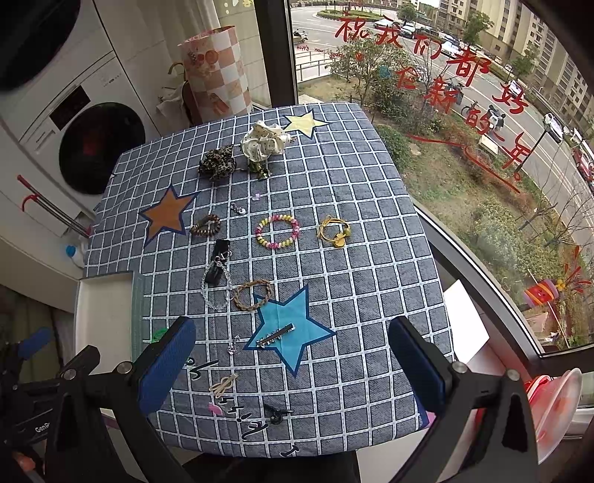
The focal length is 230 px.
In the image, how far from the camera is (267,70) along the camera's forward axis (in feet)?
2.370

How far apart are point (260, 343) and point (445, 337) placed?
0.302 meters

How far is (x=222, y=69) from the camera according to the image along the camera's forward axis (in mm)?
531

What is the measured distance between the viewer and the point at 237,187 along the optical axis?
17.46 inches

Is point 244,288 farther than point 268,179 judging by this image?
No

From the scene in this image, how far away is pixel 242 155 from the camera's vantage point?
48.1 centimetres

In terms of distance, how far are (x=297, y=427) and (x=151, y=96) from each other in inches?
53.85

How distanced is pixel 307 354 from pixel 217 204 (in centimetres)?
32.3

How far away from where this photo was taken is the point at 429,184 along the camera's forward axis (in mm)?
722

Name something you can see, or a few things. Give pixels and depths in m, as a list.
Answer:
- metal clip (276, 334): 0.322 m

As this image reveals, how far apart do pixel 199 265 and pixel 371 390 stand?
1.156 feet

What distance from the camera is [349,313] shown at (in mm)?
333

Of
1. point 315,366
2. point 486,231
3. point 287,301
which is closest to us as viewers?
point 315,366

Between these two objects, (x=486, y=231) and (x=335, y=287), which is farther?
(x=486, y=231)

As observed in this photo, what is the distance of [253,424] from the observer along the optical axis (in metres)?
0.272

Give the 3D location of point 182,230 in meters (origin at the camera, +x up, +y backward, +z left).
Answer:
(0.045, -0.416, 0.214)

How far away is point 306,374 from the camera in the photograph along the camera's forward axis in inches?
11.90

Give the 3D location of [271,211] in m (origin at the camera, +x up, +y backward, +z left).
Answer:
(0.076, -0.411, 0.036)
